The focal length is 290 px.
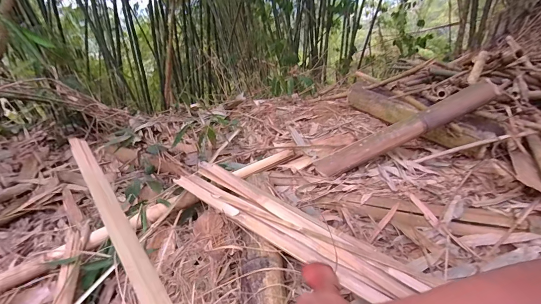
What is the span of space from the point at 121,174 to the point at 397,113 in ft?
4.15

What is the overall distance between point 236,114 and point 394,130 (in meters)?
0.97

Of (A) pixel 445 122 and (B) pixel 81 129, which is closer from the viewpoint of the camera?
(A) pixel 445 122

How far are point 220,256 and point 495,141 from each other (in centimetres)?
102.2

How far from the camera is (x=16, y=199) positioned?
3.367 ft

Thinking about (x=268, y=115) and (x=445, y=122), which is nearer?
(x=445, y=122)

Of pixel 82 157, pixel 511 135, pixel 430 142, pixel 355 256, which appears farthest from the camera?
pixel 430 142

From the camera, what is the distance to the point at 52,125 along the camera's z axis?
5.136 ft

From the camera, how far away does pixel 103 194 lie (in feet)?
1.30

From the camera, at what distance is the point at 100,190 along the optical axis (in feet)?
1.32

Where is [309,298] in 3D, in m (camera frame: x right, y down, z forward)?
(0.039, 0.146, 0.288)

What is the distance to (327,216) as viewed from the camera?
93.5 centimetres

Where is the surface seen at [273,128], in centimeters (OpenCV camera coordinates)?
(1.4, -12.2, 153.0)

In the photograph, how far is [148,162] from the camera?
1254mm

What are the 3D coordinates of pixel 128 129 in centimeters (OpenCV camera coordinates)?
(-71.4, -11.1, 145.8)

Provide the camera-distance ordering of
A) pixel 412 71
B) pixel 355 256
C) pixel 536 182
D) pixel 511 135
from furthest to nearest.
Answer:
pixel 412 71, pixel 511 135, pixel 536 182, pixel 355 256

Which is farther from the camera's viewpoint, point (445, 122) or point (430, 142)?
point (430, 142)

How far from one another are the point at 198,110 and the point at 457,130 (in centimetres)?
142.5

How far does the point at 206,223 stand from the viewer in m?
1.01

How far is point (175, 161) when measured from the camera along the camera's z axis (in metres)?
1.17

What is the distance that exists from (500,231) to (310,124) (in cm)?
91.9

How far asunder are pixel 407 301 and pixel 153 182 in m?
1.02

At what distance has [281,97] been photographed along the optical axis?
2.02 meters
